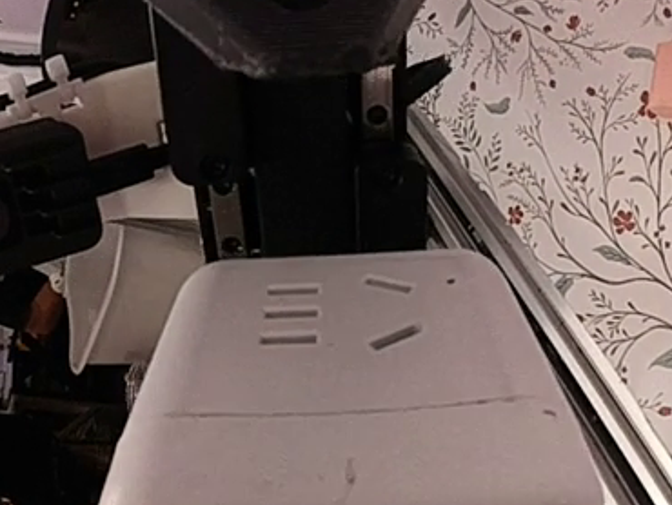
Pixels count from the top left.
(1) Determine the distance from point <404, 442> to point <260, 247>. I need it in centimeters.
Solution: About 12.2 centimeters apart.
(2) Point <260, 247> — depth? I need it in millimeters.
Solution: About 181 millimeters from the camera.
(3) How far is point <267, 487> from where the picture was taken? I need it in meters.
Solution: The depth is 0.059 meters.
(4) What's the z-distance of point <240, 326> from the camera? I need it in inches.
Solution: The depth is 3.3 inches.
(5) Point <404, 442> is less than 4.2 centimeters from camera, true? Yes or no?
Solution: No.
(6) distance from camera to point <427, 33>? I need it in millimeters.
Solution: It's about 555 millimeters away.
